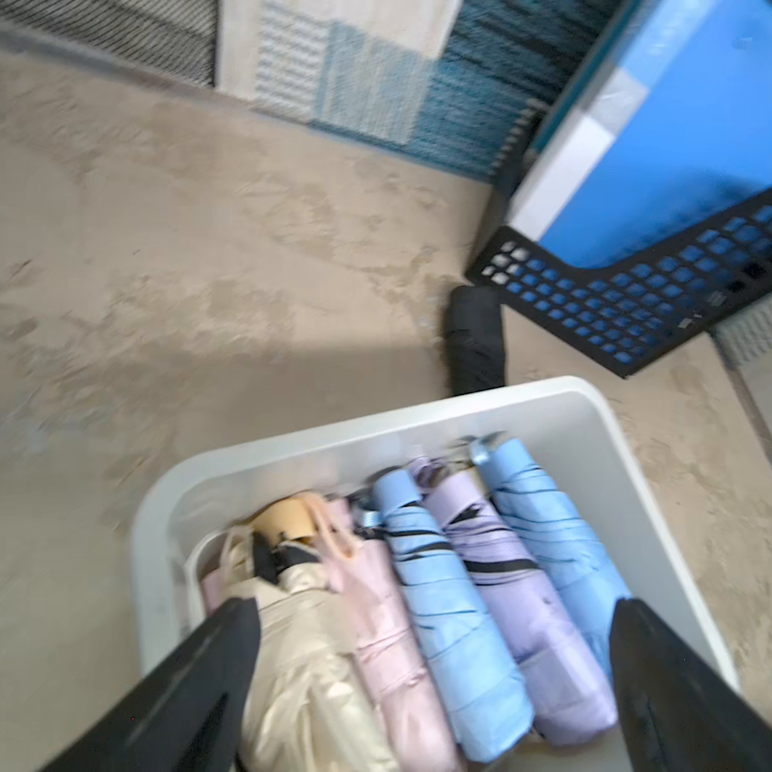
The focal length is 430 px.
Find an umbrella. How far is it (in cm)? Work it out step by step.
Pixel: (478, 677)
Opposite edges: (415, 626), (482, 600)
Size in the image = √((482 − 415)² + (626 − 600)²) = 72 px
Physical size ≈ 4.2 cm
Distance = focal length × physical size / size in the image = 430 × 4.2 / 72 = 25.1 cm
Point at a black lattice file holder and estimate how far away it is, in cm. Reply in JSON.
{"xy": [632, 309], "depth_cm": 48.3}
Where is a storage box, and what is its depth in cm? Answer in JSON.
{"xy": [555, 413], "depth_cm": 32.0}
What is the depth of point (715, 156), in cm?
40.6
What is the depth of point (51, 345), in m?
0.306
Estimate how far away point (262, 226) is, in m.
0.426
